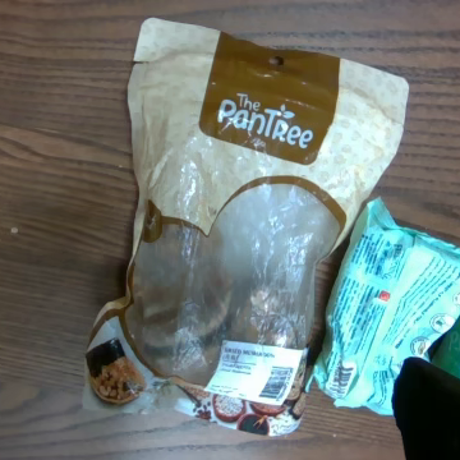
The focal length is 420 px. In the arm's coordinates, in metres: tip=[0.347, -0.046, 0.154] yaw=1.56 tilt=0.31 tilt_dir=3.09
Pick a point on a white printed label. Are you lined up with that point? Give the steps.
White printed label: pixel (254, 375)
Going straight down, the gripper lands at: (181, 262)
Error right in the image: about 0.042 m
Error up in the image: about -0.065 m
Image right, in the arm's axes = (cos(yaw), sin(yaw)) = (cos(1.56), sin(1.56)) = (0.011, 1.000)
Image up, in the arm's axes = (-sin(yaw), cos(yaw)) = (-1.000, 0.011)
Move = error right * image right + error up * image up = 0.042 * (0.011, 1.000) + (-0.065) * (-1.000, 0.011) = (0.065, 0.041) m
Target = tip + move = (0.347, -0.046) + (0.065, 0.041) = (0.412, -0.005) m
Length of the move = sqrt(0.065^2 + 0.041^2) = 0.077 m
Lined up (within 0.02 m)? 0.077 >= 0.02, so no
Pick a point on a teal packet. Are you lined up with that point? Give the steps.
Teal packet: pixel (410, 279)
Going straight down, the gripper lands at: (181, 262)
Error right in the image: about 0.125 m
Error up in the image: about -0.010 m
Image right, in the arm's axes = (cos(yaw), sin(yaw)) = (cos(1.56), sin(1.56)) = (0.011, 1.000)
Image up, in the arm's axes = (-sin(yaw), cos(yaw)) = (-1.000, 0.011)
Move = error right * image right + error up * image up = 0.125 * (0.011, 1.000) + (-0.010) * (-1.000, 0.011) = (0.011, 0.125) m
Target = tip + move = (0.347, -0.046) + (0.011, 0.125) = (0.358, 0.079) m
Length of the move = sqrt(0.011^2 + 0.125^2) = 0.125 m
Lined up (within 0.02 m)? 0.125 >= 0.02, so no
